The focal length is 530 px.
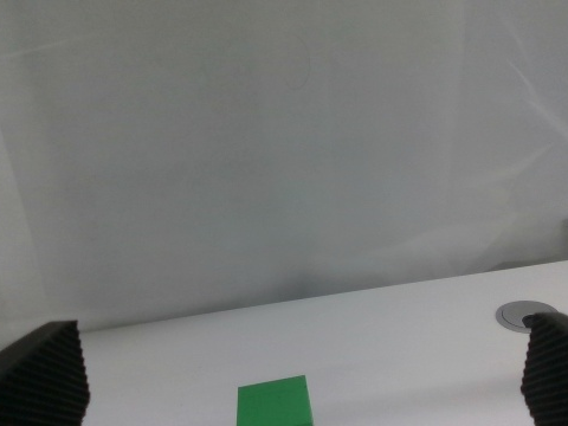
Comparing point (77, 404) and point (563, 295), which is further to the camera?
point (563, 295)

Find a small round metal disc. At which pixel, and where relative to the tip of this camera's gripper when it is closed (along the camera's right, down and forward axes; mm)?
(524, 312), offset (226, 64, 402)

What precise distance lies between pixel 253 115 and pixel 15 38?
0.239 m

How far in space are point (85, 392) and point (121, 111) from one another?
462 millimetres

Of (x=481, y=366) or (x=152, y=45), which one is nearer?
(x=481, y=366)

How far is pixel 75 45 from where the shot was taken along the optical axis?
521 mm

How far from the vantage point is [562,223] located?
0.650m

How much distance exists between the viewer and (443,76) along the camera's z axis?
22.38 inches

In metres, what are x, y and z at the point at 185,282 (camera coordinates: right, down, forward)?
(-0.114, 0.080, 0.615)

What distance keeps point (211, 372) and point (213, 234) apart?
0.157 metres

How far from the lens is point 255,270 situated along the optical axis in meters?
0.620

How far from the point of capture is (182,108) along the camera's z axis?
1.797 feet

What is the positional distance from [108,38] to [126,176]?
139mm

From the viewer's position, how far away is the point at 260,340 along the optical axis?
0.544m

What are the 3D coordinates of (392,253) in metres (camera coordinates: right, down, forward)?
(0.128, 0.048, 0.634)

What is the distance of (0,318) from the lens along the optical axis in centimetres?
61.6

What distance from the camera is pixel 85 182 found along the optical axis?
0.566 metres

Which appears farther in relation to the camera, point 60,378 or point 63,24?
point 63,24
